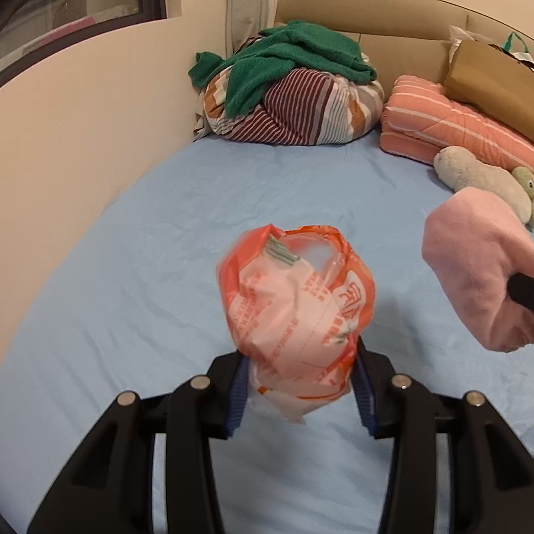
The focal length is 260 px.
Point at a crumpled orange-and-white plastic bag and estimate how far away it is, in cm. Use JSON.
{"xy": [295, 312], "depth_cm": 8.7}
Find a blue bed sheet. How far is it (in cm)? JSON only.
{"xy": [132, 258], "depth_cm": 41.2}
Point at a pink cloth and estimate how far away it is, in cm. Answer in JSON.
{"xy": [483, 271], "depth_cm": 13.0}
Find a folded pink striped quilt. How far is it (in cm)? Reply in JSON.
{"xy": [466, 121], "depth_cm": 46.6}
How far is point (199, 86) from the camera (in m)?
0.668
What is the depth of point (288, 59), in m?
0.527
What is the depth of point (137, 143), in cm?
56.3
